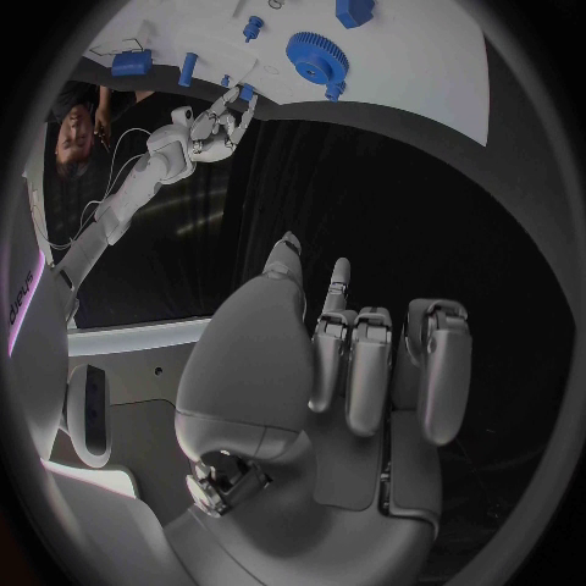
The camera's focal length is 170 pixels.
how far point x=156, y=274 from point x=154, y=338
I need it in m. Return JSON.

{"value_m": 0.59}

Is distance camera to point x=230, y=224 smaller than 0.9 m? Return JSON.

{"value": false}

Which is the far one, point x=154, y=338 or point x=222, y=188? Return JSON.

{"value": "point x=154, y=338"}

